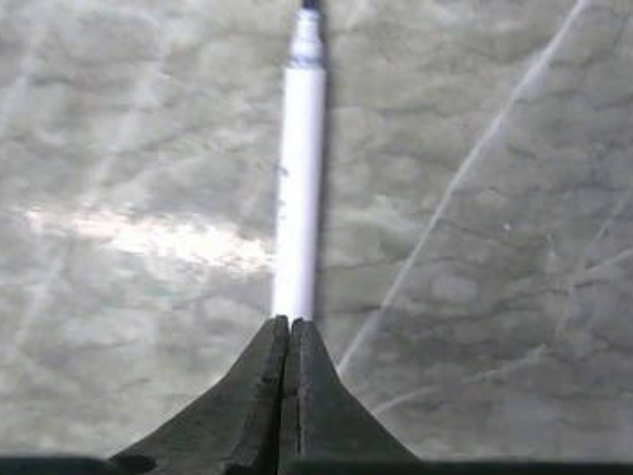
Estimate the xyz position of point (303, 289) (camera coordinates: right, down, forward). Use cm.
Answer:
(-0.3, 1.3, 16.9)

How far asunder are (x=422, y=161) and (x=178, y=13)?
6.5 centimetres

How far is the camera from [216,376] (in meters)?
0.181

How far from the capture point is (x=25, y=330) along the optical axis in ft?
0.609

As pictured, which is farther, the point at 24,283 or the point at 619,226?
the point at 24,283

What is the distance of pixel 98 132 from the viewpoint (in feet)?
0.557

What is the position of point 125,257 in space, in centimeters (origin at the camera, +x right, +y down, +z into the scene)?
(-4.8, 0.5, 17.6)

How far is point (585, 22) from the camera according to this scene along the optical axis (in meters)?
0.149

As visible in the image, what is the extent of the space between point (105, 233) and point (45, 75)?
0.041m

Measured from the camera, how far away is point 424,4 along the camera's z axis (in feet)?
0.502

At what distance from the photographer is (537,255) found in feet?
0.533

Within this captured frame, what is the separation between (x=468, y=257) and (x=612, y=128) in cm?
4.2

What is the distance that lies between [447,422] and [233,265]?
0.218 ft

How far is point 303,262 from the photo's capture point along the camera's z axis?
16.7 cm

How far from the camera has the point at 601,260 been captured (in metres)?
0.161

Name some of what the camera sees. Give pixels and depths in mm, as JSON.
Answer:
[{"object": "white pen", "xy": [301, 168], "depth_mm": 161}]

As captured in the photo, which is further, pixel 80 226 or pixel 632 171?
pixel 80 226
